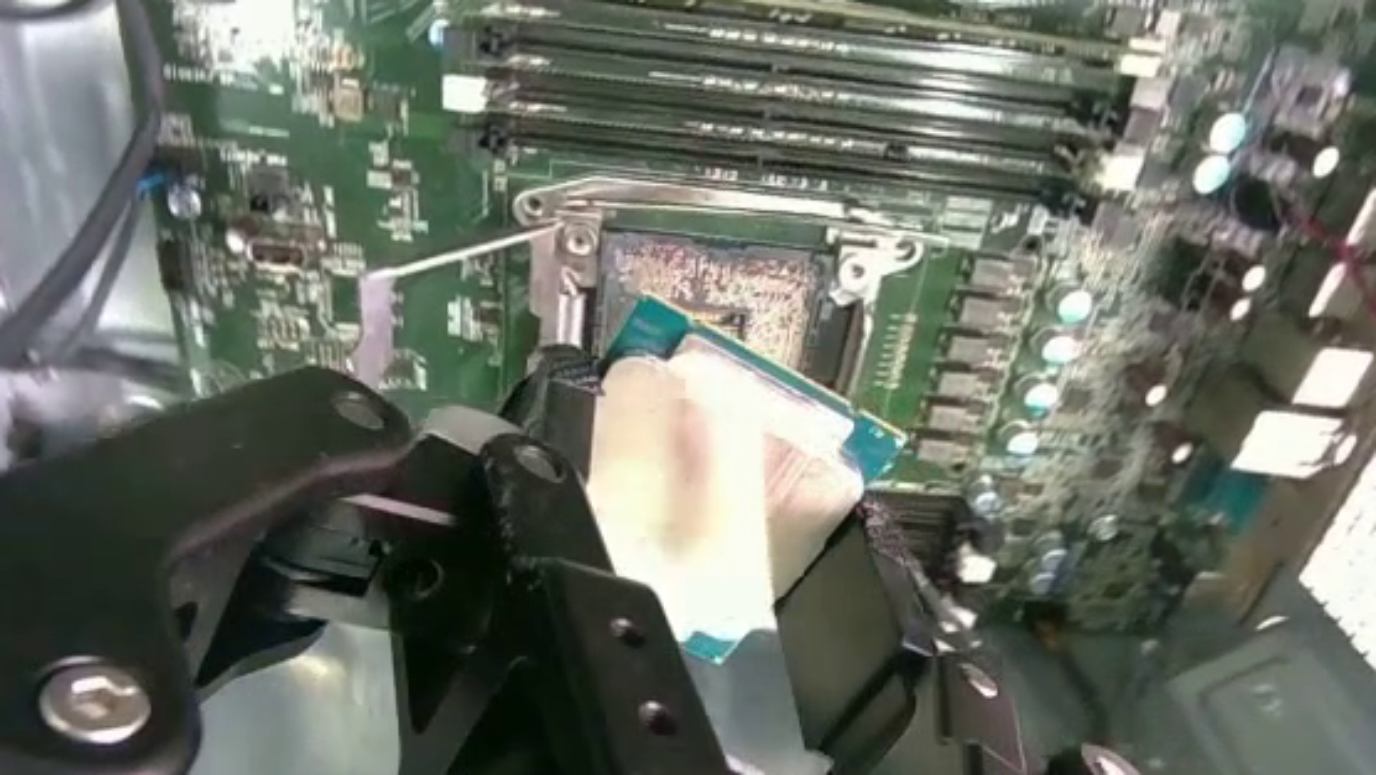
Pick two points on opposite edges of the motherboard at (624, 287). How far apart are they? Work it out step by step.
Actual size ≈ 29.7 cm
Edges: (167, 287), (1354, 287)
Size in pixels = 1354 − 167 = 1187 px
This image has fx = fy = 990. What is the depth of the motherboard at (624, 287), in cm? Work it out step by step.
Depth = focal length × actual size / size in pixels = 990 × 29.7 / 1187 = 24.8 cm
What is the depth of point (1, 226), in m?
0.263
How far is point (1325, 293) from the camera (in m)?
0.236
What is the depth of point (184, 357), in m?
0.270
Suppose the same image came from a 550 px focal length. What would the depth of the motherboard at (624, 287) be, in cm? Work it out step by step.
Depth = focal length × actual size / size in pixels = 550 × 29.7 / 1187 = 13.8 cm
